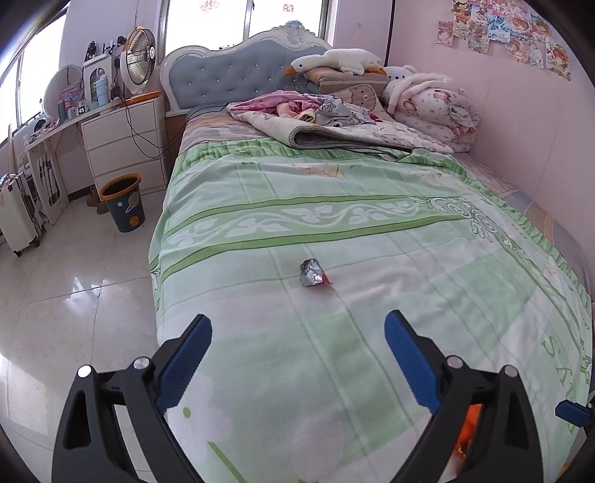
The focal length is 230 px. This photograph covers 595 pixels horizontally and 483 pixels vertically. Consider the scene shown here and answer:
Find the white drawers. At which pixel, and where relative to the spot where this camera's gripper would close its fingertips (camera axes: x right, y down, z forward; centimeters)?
(123, 145), offset (-114.3, -74.3, 91.5)

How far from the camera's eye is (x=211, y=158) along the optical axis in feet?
1.468

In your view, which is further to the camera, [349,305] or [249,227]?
[249,227]

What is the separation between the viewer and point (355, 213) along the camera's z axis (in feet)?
1.124

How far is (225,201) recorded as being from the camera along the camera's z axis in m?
0.320

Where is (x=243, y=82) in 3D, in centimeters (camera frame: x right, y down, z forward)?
(-40.7, -127.5, 131.6)

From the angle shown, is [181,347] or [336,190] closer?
[181,347]

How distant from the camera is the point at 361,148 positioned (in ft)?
2.060

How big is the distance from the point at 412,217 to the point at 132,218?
1341 millimetres

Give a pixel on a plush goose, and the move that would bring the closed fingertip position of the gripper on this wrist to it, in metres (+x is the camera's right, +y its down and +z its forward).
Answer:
(335, 61), offset (0.265, -1.387, 1.044)

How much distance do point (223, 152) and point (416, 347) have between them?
1.750 ft

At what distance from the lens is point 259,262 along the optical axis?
0.777ft

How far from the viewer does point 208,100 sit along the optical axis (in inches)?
51.49

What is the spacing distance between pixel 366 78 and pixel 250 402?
174.8 cm

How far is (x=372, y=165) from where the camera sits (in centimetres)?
52.2

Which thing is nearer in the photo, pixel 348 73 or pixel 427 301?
pixel 427 301

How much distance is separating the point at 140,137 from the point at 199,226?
54.80 inches

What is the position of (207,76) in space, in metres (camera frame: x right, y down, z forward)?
(-0.650, -1.278, 1.188)

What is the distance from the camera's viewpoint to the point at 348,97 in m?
1.164
